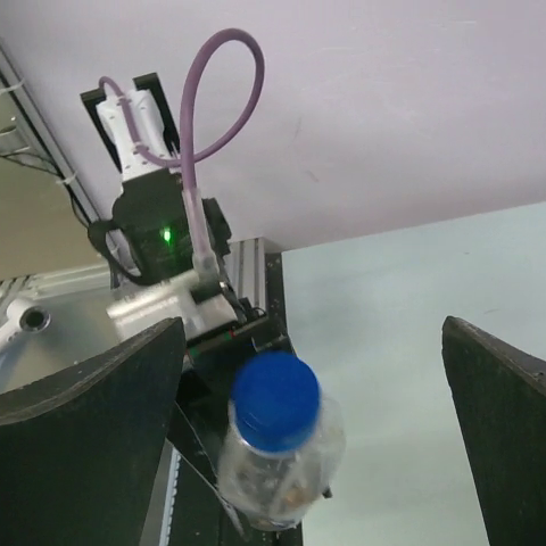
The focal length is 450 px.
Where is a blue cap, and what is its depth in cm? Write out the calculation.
Location: (276, 389)
Edge pixels: (275, 352), (275, 452)
Size in pixels = 452 − 352 = 100 px
Real size ≈ 3.3 cm
Distance = focal length × real size ÷ size in pixels = 450 × 3.3 ÷ 100 = 14.8 cm
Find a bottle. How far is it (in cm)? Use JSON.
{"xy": [283, 446], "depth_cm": 15.0}
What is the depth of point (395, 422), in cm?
56.5
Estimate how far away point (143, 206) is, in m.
0.30
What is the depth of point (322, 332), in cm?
69.9
